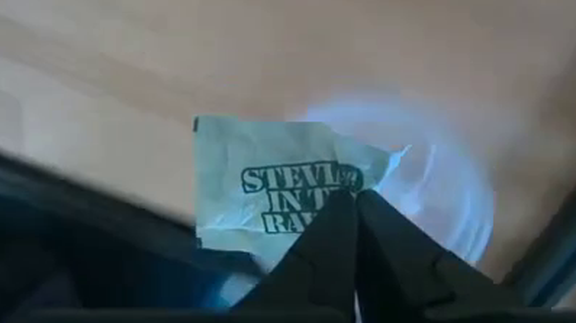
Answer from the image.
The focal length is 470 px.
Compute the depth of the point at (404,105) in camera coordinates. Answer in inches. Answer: Somewhere near 8.6 in.
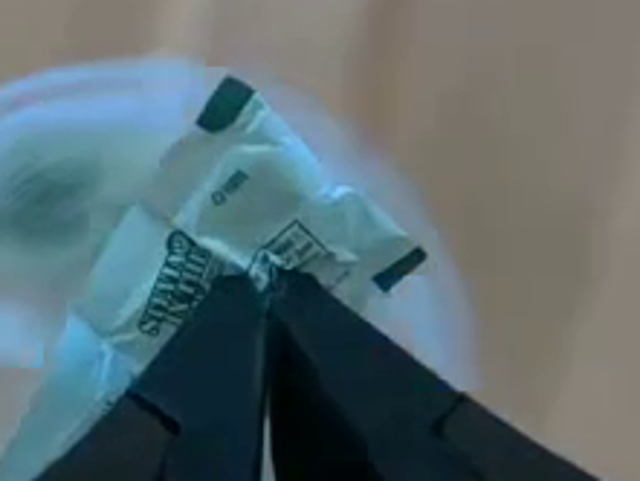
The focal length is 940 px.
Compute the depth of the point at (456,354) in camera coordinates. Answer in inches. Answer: Somewhere near 8.0 in.
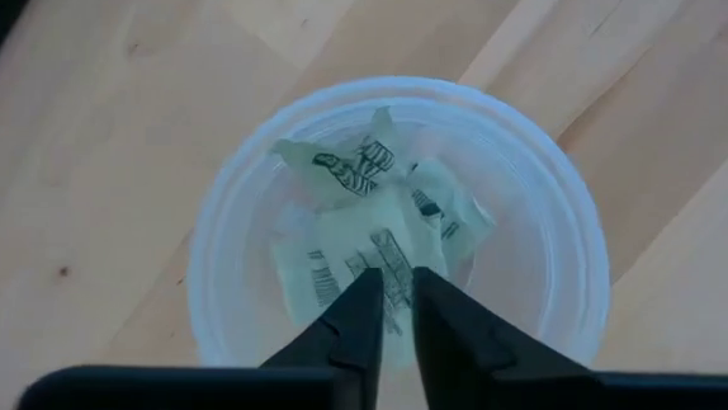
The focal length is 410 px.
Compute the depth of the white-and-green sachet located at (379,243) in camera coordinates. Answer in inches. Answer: Somewhere near 5.2 in.
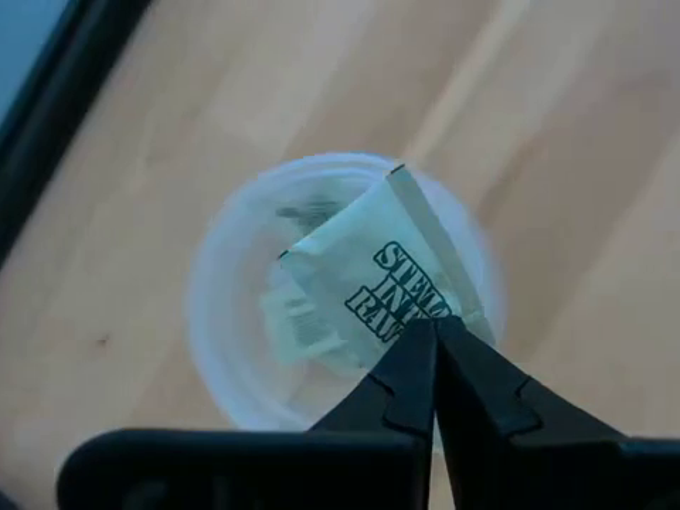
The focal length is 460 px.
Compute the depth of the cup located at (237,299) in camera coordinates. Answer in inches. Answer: Somewhere near 6.5 in.
